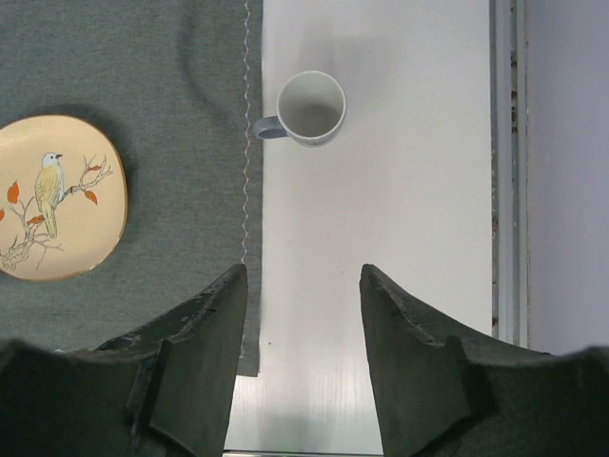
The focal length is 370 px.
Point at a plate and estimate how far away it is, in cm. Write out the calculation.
Pixel: (62, 175)
Opposite edges: (63, 116), (63, 277)
Apparent size = 277 - 116 = 161 px
True size: about 19.4 cm
Depth = focal length * true size / apparent size = 370 * 19.4 / 161 = 44.6 cm
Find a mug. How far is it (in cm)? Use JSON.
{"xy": [311, 100], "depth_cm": 41.1}
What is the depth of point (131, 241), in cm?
45.7
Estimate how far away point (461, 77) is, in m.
0.441
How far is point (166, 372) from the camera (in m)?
0.061
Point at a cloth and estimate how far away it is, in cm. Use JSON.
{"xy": [159, 71], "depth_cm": 45.9}
